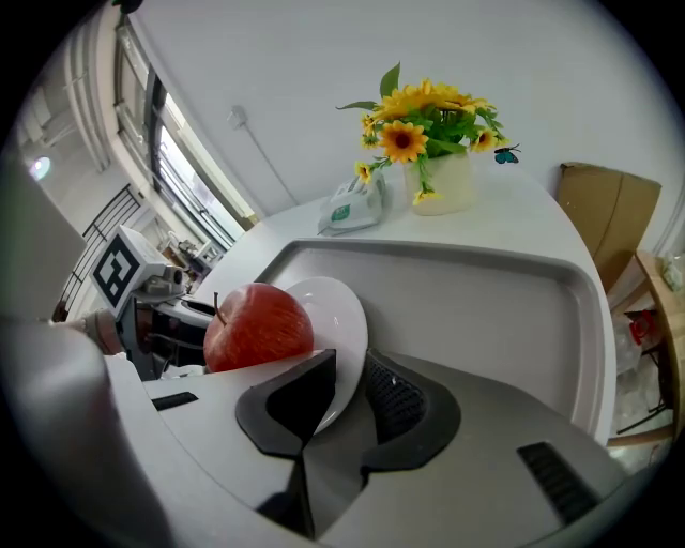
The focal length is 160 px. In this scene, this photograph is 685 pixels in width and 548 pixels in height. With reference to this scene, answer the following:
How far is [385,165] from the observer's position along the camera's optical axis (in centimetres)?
19.9

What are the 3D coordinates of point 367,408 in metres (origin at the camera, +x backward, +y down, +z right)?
(-0.086, 0.090, 0.013)

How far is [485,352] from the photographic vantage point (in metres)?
0.076

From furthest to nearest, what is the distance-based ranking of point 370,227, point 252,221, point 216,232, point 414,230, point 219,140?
point 216,232 > point 252,221 > point 219,140 > point 370,227 > point 414,230

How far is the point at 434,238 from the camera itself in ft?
0.592

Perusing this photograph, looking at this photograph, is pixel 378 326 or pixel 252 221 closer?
pixel 378 326

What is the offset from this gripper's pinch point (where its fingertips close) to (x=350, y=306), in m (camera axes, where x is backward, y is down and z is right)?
(-0.028, -0.022, 0.009)

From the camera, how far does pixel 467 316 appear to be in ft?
0.317

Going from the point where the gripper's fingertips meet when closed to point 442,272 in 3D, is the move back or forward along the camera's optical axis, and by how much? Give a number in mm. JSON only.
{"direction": "forward", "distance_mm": 21}

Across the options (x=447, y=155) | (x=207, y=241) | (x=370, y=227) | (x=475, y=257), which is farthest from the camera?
(x=207, y=241)

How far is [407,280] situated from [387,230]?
113 millimetres

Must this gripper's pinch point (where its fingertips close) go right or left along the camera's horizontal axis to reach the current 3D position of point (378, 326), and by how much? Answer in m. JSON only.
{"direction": "right", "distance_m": 0.031}

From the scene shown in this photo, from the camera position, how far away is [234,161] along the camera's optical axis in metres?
0.665

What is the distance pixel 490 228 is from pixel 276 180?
2.765ft

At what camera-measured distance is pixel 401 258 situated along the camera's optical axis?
0.158 m

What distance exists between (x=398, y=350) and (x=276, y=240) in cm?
45.5

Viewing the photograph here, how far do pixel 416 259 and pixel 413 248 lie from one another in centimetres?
1.1

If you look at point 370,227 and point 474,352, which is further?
point 370,227

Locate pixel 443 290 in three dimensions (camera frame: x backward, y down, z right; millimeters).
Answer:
(-118, 16, 76)

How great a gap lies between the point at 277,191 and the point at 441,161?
2.640 ft

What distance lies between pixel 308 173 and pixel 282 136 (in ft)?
0.619

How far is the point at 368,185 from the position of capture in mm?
256

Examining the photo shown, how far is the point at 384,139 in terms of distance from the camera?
0.108 m

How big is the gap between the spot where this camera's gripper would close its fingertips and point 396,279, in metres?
0.079

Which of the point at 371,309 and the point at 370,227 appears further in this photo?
the point at 370,227

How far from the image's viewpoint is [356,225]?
24.8 centimetres

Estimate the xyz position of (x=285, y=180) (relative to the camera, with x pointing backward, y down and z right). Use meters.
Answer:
(-0.674, -0.421, -0.295)
